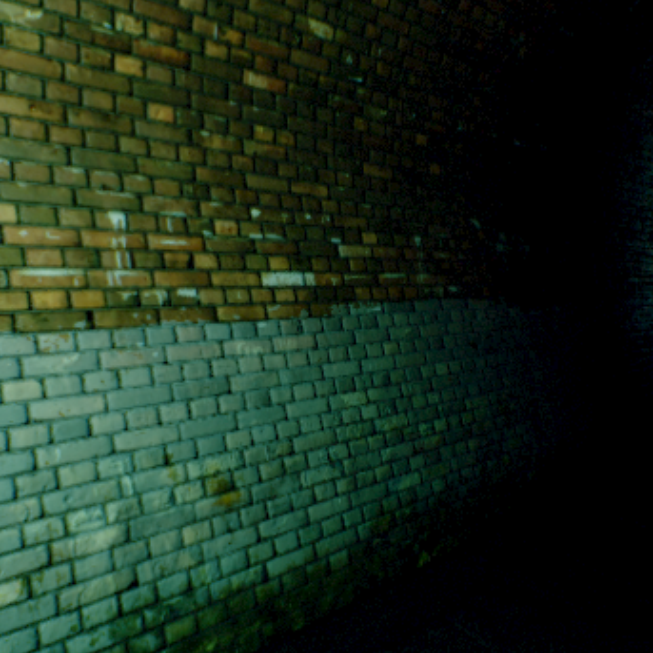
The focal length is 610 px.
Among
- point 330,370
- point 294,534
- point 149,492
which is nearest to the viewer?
point 149,492

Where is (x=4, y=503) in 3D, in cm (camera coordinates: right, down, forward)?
(-121, 67, 232)

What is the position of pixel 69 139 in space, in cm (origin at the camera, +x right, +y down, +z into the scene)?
(-114, -83, 280)

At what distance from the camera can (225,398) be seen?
10.0 feet

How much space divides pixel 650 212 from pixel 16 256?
7251 millimetres

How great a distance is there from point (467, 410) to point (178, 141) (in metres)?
2.58

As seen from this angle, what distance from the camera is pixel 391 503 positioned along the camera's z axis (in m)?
3.57

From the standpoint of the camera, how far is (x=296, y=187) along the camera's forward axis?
3665 millimetres

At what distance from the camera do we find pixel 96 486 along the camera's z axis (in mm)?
2549

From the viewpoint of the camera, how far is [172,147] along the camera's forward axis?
10.3ft

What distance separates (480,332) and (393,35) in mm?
2165

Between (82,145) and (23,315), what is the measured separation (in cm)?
84

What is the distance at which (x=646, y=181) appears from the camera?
7.22m

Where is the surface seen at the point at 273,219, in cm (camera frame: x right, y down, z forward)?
(-30, -60, 351)

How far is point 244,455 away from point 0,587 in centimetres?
115

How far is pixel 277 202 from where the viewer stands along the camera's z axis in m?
3.55

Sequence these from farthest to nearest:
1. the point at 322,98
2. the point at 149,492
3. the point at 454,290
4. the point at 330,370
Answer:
the point at 454,290 > the point at 322,98 > the point at 330,370 > the point at 149,492

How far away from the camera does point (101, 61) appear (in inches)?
114

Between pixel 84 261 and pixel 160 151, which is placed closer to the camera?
pixel 84 261

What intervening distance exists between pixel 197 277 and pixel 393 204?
169 cm

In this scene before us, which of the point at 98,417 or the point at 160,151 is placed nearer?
the point at 98,417

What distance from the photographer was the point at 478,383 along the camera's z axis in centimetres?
445

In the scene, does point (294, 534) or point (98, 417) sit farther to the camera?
point (294, 534)
